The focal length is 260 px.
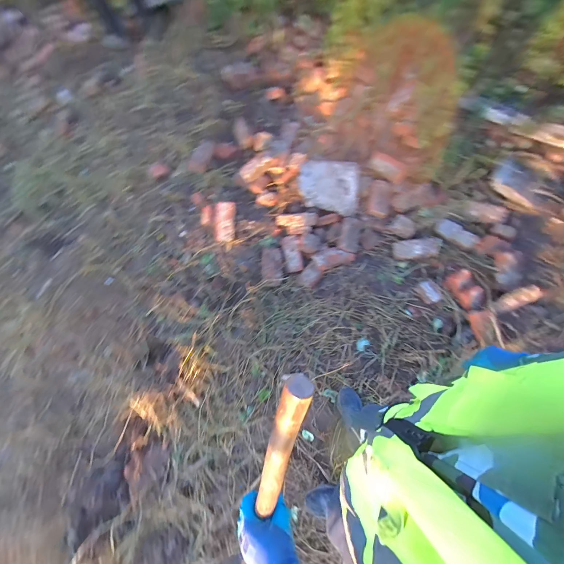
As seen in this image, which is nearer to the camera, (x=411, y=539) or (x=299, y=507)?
(x=411, y=539)

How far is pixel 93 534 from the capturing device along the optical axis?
1127 millimetres

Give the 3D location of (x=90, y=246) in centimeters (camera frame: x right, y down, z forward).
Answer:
(-117.7, -21.8, 161.5)

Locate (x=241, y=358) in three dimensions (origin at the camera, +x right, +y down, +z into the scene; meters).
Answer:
(-0.209, 0.398, 1.365)

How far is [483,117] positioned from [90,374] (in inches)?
109.61

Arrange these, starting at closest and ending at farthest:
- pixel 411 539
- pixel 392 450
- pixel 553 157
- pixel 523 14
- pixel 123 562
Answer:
pixel 411 539 < pixel 392 450 < pixel 123 562 < pixel 523 14 < pixel 553 157

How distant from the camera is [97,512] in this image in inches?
46.63

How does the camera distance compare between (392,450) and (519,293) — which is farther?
(519,293)

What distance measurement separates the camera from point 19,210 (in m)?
1.761

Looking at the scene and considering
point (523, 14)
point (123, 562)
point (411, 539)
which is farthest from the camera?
point (523, 14)

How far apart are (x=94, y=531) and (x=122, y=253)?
1347mm

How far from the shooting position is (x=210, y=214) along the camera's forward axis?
1.608 meters

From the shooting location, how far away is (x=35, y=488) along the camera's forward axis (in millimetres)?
1188

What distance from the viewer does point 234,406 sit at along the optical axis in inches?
49.67

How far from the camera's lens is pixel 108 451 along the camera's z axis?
1.302 meters

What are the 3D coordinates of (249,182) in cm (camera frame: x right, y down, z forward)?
(-22.1, -67.1, 176.6)

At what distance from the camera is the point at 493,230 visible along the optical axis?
164.3 cm

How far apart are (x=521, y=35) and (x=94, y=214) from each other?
9.039ft

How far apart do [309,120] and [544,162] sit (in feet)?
5.205

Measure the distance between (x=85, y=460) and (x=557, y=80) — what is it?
336.0 centimetres

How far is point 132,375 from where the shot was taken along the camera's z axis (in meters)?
1.402

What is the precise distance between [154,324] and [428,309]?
5.219 ft

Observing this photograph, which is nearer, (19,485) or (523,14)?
(19,485)
